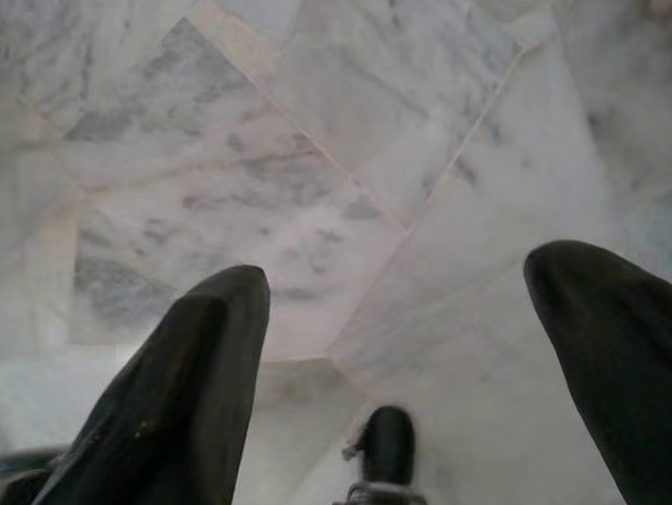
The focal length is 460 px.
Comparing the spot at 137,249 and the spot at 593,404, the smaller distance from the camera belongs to the spot at 593,404.
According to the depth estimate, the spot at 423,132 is 67.1 centimeters from the camera.
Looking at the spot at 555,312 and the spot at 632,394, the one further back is the spot at 555,312.
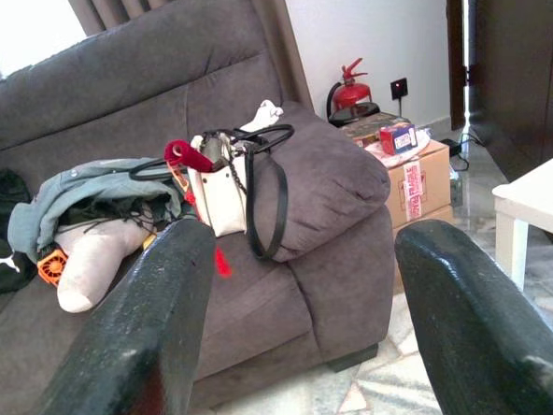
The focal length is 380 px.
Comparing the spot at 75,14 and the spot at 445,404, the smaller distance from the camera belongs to the spot at 445,404.
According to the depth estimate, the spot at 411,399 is 87.9 centimeters from the camera.
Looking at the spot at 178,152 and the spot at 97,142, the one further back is the spot at 97,142.
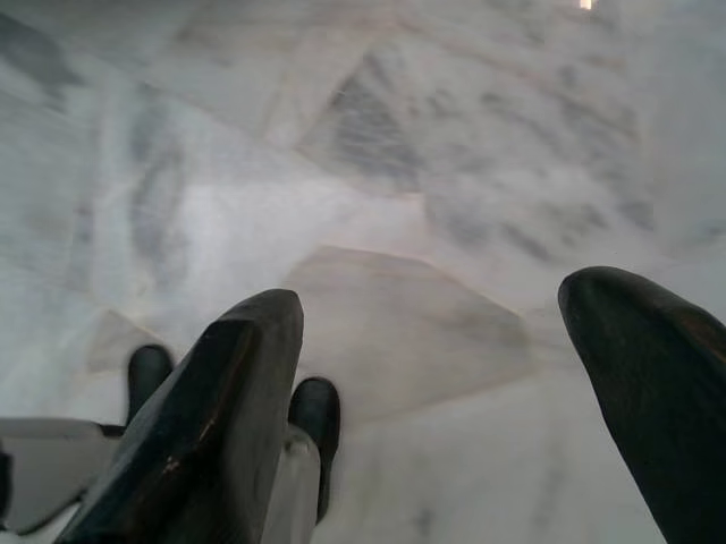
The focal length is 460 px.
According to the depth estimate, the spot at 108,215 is 65.8 centimeters from the camera.
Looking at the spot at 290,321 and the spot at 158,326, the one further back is the spot at 158,326.
